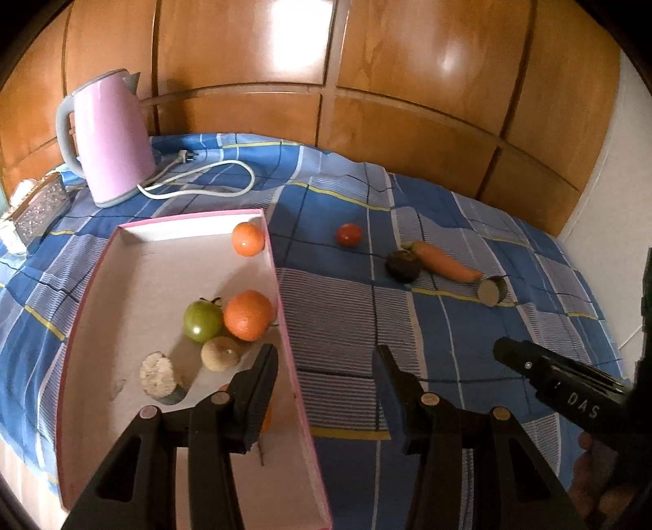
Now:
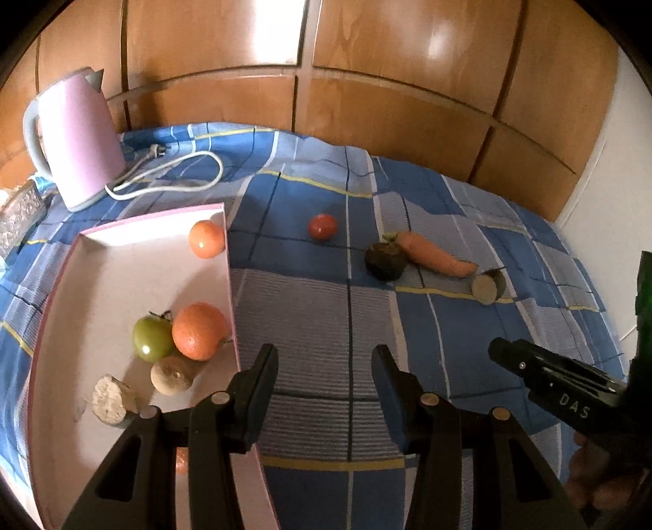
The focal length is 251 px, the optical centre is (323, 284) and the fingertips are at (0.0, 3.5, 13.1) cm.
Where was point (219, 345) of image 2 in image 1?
[267, 328]
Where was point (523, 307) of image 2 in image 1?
[523, 311]
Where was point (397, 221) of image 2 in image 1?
[413, 232]
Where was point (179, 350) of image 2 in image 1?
[230, 330]
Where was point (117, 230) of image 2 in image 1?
[157, 227]
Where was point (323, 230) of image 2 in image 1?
[349, 238]
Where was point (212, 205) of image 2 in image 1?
[250, 210]
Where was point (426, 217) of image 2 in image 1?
[437, 230]
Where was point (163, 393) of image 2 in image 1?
[212, 369]
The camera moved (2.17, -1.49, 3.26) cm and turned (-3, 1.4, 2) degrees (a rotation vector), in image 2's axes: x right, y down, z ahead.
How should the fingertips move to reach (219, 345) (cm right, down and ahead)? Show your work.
Match in image 1: (267, 328)
Lens distortion: too large to triangulate
Estimated depth ~ 14.6 cm
Right of the camera ~ -6.6 cm
Down from the camera ~ 3.9 cm
From the fingertips = (right, down, depth) - fingertips = (-6.6, 3.9, 14.6) - (0.0, 3.5, 13.1) = (-6.6, 0.4, 1.5) cm
Between the fingers? no
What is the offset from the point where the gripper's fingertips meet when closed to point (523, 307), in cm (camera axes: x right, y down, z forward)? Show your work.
Match in image 1: (523, 311)
Lens distortion: too large to triangulate
Estimated depth ~ 22.7 cm
Right of the camera ~ 23.7 cm
Down from the camera ~ 2.8 cm
From the fingertips = (right, down, depth) - fingertips = (23.7, 2.8, 22.7) - (0.0, 3.5, 13.1) = (23.7, -0.7, 9.6) cm
Between the fingers? no
